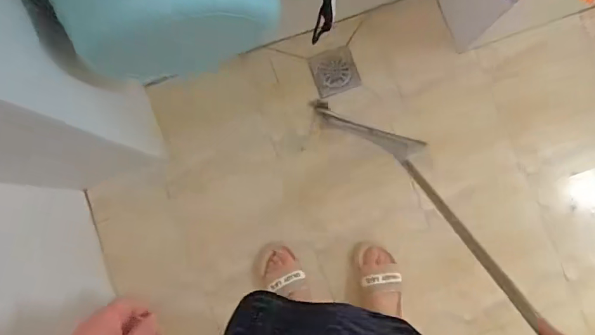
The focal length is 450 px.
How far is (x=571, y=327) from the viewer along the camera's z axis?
3.741 ft

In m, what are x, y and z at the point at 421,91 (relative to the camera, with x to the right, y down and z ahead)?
(0.317, -0.194, 1.149)

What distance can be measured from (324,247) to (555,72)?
0.783m

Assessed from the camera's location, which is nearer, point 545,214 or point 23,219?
point 23,219

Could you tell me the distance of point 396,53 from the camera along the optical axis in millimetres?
1152

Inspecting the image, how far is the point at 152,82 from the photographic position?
1.114m

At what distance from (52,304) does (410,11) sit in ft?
3.519

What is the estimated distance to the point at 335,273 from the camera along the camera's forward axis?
44.19 inches

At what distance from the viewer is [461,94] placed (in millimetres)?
1128

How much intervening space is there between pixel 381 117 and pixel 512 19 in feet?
1.408

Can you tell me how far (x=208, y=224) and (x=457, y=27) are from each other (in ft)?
2.858

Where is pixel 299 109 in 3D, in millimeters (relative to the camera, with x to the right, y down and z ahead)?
(4, -154, 1191)

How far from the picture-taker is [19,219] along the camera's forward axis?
0.869 m

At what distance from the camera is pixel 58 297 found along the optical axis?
98.6cm

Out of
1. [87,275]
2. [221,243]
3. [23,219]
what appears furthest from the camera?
[221,243]

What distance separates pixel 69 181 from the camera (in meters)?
1.038

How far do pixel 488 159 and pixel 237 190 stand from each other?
65.2 centimetres

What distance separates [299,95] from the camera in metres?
1.195

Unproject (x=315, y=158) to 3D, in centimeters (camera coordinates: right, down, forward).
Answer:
(4.8, -2.4, 118.7)

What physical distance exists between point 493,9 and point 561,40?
0.199m

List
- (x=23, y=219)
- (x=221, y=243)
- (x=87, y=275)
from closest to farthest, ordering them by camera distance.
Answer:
1. (x=23, y=219)
2. (x=87, y=275)
3. (x=221, y=243)

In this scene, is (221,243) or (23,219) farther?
(221,243)
